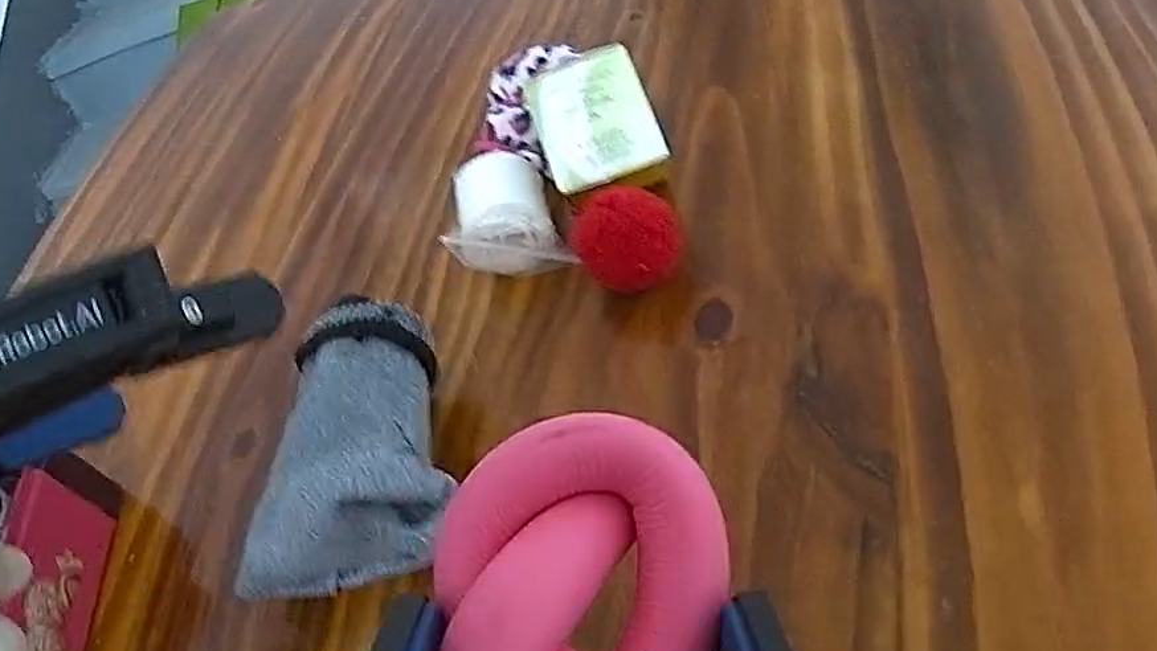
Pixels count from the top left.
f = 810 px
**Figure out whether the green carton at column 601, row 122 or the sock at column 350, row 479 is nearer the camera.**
I'd say the sock.

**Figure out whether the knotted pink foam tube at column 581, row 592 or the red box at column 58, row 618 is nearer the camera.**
I'd say the knotted pink foam tube.

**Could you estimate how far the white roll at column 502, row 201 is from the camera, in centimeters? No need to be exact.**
Somewhere near 32cm.

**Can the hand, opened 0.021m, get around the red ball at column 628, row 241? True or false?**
False

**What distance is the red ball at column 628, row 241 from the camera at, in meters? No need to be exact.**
Depth: 0.30m.

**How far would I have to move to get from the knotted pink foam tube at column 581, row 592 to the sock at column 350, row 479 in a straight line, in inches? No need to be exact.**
Approximately 6in.

